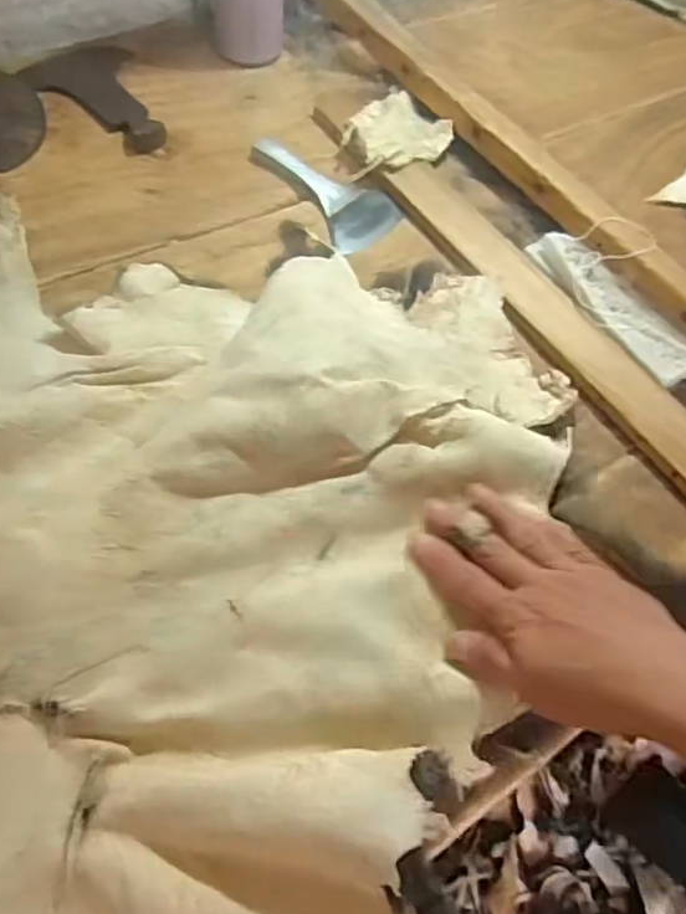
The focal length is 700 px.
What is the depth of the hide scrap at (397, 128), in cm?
59.7
